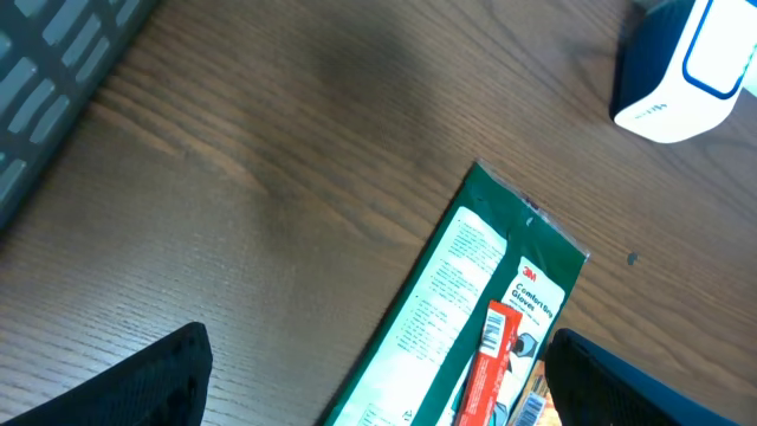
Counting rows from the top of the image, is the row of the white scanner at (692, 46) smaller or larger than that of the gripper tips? Smaller.
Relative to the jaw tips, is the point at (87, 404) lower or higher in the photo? Lower.
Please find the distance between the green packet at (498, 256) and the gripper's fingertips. About 0.236 m.
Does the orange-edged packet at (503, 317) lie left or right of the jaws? Right.
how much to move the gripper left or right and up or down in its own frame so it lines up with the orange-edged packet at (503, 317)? Right: 0.097 m and down: 0.134 m.
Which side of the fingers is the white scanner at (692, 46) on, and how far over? Right: 0.272 m.
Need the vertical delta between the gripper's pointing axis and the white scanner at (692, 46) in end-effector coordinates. Up: 0.057 m.
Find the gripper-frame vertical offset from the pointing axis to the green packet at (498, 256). Down: 0.095 m.
